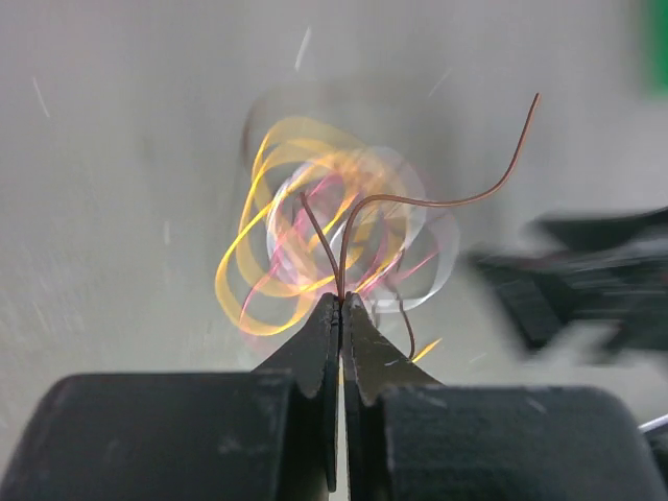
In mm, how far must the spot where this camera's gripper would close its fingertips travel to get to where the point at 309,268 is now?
170

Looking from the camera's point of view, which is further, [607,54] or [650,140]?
[650,140]

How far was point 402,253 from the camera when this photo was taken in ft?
1.13

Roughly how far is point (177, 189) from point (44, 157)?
0.266ft

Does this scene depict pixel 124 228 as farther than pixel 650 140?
No

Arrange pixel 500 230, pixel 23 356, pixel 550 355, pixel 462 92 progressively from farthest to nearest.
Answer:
pixel 500 230, pixel 462 92, pixel 23 356, pixel 550 355

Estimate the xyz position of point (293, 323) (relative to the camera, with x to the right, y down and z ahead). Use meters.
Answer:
(-0.036, 0.056, 0.318)

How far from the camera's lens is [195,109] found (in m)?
0.28

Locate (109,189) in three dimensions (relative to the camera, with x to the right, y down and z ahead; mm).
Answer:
(-153, -41, 268)

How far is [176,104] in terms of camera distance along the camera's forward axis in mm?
278

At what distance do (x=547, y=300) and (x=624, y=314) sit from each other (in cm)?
3.5

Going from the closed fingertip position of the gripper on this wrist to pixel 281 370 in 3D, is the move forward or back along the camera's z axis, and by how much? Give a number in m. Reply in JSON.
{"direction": "back", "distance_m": 0.071}

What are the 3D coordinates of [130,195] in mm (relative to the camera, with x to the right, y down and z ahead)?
(-140, -37, 273)

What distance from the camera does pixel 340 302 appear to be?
0.442 feet

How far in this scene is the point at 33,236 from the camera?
0.26 meters

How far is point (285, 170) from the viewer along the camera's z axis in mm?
306

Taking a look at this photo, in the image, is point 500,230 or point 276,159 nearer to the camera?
point 276,159

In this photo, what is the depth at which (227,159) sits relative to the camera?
0.29m

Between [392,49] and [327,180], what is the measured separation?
0.12m

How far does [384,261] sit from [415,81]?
0.494 ft

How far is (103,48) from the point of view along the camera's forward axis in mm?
261

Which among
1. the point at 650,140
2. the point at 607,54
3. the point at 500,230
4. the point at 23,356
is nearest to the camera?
the point at 23,356

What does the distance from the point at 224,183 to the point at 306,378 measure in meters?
0.24

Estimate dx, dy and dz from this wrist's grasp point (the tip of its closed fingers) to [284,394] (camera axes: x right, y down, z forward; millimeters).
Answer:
(-6, -6, -113)

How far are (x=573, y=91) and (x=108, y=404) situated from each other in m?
0.47

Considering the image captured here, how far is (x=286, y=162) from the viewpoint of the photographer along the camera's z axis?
1.002 feet

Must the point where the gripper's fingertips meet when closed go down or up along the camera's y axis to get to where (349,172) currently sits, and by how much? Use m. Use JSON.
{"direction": "up", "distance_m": 0.081}
